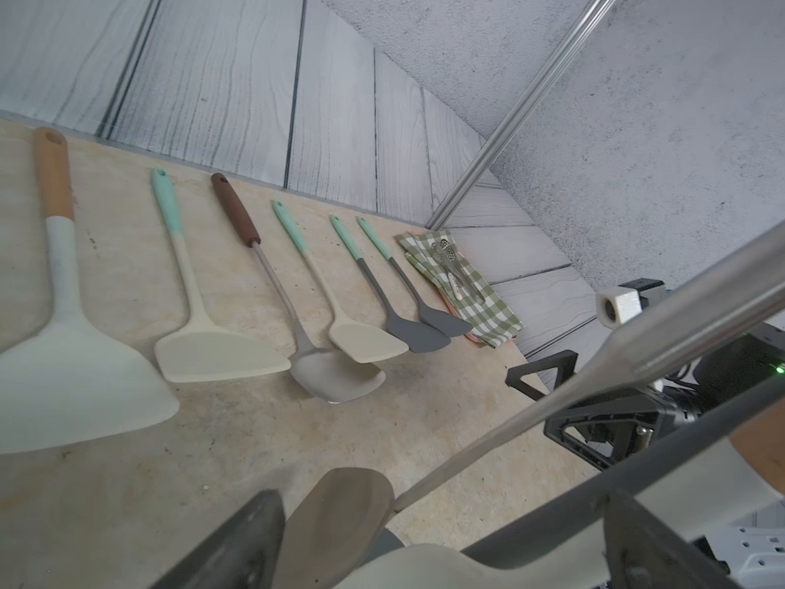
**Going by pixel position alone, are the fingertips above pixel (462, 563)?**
Yes.

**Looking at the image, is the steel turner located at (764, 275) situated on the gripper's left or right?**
Going by the photo, right.

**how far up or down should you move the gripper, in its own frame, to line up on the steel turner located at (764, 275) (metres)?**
Shift 0.053 metres up.

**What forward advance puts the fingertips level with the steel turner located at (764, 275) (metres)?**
Around 0.030 metres to go.

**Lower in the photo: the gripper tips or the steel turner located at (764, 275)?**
The gripper tips are lower in the photo.

